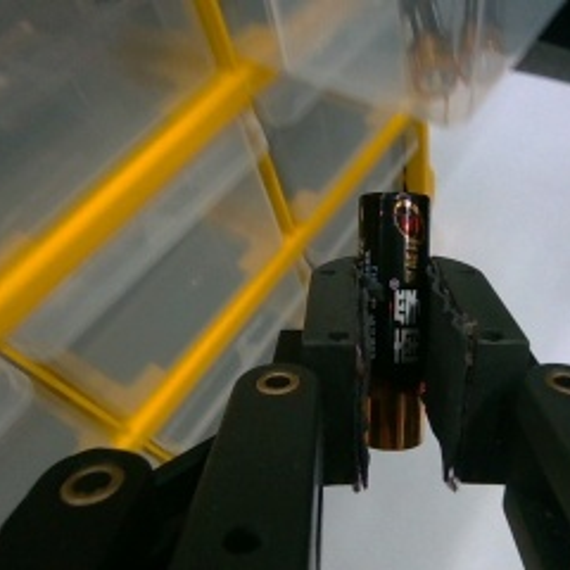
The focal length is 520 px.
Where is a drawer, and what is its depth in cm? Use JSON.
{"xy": [119, 321], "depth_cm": 19.4}
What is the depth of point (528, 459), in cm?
7.1
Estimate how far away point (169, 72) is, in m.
0.173
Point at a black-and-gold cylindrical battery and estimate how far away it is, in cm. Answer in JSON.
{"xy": [390, 210], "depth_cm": 8.4}
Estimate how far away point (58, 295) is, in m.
0.161
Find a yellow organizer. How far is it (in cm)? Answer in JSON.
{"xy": [62, 165], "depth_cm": 15.4}
